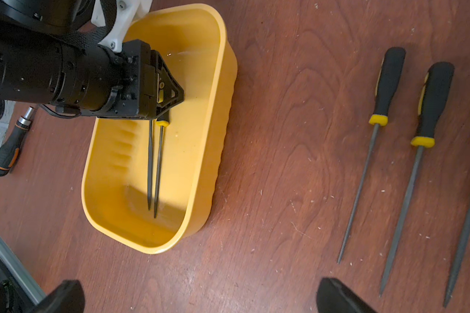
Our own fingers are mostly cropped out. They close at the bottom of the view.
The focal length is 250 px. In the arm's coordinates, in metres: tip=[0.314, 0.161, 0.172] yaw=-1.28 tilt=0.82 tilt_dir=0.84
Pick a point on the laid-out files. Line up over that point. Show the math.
Laid-out files: pixel (429, 109)
Where the gripper would land: (286, 245)
Offset right in the picture: about 0.114 m
Offset up in the picture: about 0.099 m
Picture right, in the arm's axes = (cos(yaw), sin(yaw)) = (cos(-1.28), sin(-1.28)) = (0.287, -0.958)
Picture up, in the arm's axes = (-sin(yaw), cos(yaw)) = (0.958, 0.287)
Move = offset right * picture right + offset up * picture up = 0.114 * (0.287, -0.958) + 0.099 * (0.958, 0.287) = (0.128, -0.081) m
Goal = tip + move = (0.314, 0.161) + (0.128, -0.081) = (0.442, 0.080) m
Distance to move = sqrt(0.128^2 + (-0.081)^2) = 0.151 m
Lined up to begin with (within 0.02 m)? 0.151 >= 0.02, so no
